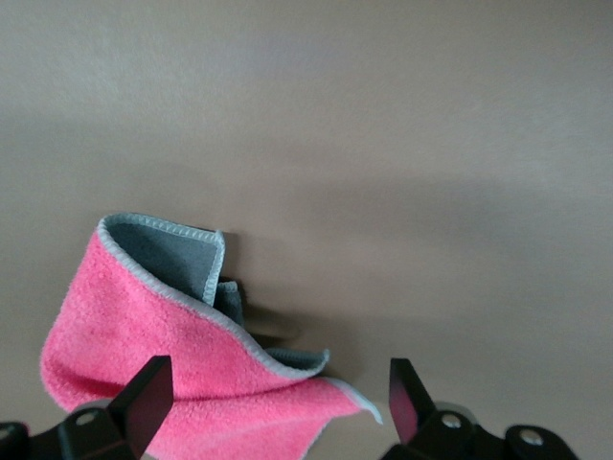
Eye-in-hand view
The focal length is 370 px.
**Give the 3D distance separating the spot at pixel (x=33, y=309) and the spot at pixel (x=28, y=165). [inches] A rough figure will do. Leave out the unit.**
3

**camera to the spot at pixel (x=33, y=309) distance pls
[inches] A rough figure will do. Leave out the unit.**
9

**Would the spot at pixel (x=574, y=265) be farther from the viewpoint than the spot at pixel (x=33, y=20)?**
yes

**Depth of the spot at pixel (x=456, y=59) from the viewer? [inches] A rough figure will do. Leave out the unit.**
8

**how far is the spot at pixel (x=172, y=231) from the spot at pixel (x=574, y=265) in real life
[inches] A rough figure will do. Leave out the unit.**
9

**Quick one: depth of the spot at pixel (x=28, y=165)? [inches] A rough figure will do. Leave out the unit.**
8

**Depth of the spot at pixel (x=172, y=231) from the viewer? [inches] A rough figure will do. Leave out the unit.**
8

